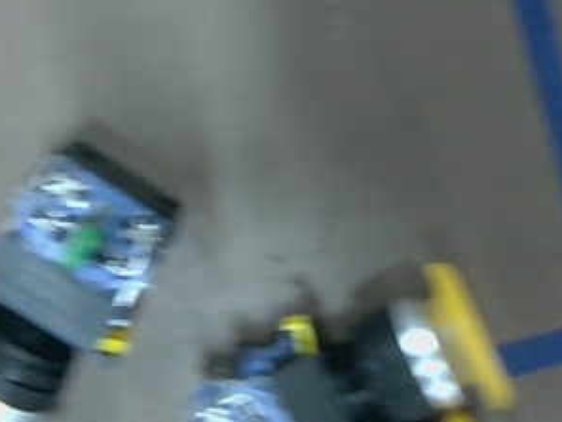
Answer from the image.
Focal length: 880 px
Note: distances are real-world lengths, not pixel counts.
**Question:** How far would I have to move to get from the spot at pixel <31, 346> to the spot at pixel <103, 343> in a straight line?
**Answer:** Approx. 1.8 centimeters.

**Question:** What depth would a depth sensor at the camera report for the spot at pixel <498, 132>?
**Answer:** Approx. 23.8 centimeters.

**Question:** I want to know how far the spot at pixel <371, 23> is from the spot at pixel <498, 132>.
**Answer:** Approx. 4.6 centimeters.

**Question:** What is the distance between the spot at pixel <95, 46> and the spot at pixel <99, 215>, measured point to point?
**Answer:** Approx. 4.8 centimeters.

**Question:** Can you tell how far the spot at pixel <103, 343> is from the camera?
**Answer:** Approx. 22.4 centimeters.

**Question:** Tell me how far into the scene the spot at pixel <371, 23> sits, measured from the camera.
**Answer:** Approx. 23.4 centimeters.

**Question:** Please report the distance between the lens and the spot at pixel <31, 346>.
**Answer:** Approx. 22.5 centimeters.

